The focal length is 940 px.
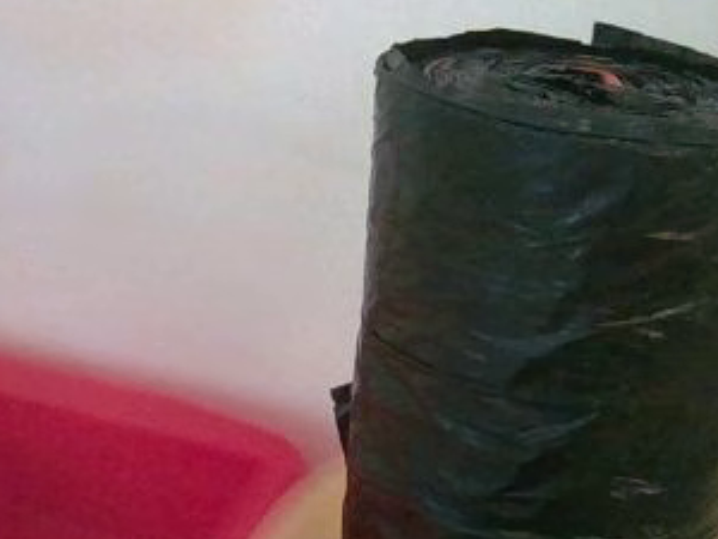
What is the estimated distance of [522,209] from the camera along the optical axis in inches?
2.89

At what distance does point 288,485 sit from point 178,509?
6.0cm

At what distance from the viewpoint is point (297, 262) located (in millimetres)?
278

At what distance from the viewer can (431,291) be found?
8.3 cm

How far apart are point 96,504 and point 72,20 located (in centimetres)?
16.1

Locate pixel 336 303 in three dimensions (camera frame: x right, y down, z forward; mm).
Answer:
(-6, 10, 281)

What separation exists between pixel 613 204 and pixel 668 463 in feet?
0.088

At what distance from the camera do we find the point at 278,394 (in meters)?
0.308

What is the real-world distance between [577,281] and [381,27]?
163mm

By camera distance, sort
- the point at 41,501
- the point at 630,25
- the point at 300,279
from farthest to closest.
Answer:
the point at 41,501, the point at 300,279, the point at 630,25

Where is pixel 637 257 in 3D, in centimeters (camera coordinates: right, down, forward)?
(2.2, -0.1, 7.3)

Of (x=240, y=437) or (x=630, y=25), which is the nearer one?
(x=630, y=25)

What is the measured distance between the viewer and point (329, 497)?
26.8cm

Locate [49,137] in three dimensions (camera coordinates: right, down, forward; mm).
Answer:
(-90, -38, 290)

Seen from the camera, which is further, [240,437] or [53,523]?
[53,523]

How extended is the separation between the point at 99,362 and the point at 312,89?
0.470ft

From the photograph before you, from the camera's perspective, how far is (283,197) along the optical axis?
268mm

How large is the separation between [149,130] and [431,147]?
20.8 cm

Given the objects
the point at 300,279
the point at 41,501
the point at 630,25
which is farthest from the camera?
the point at 41,501

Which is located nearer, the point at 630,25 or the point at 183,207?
the point at 630,25

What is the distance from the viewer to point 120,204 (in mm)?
294

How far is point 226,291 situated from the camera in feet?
0.968

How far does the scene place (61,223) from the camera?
0.308 metres
